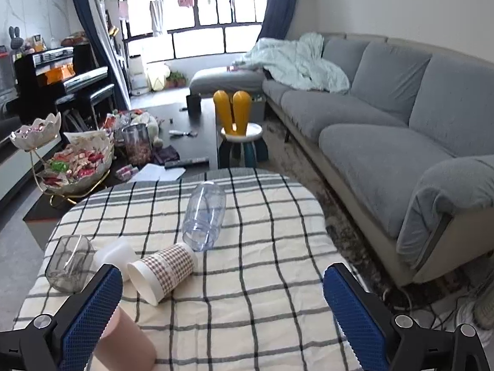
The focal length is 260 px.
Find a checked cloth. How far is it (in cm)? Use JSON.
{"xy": [257, 368], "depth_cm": 26.4}
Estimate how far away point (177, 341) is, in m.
0.302
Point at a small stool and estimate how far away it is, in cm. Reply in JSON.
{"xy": [252, 142], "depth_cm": 155.4}
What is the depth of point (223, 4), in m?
3.662
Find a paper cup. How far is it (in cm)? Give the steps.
Position in the image: (156, 274)
Endpoints: (151, 255), (177, 285)
Size in pixels = √((177 - 151)² + (285 - 255)²) = 40 px
Physical size ≈ 5.6 cm
Depth = focal length · physical size / size in pixels = 260 · 5.6 / 40 = 36.4 cm
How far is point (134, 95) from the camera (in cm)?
429.1
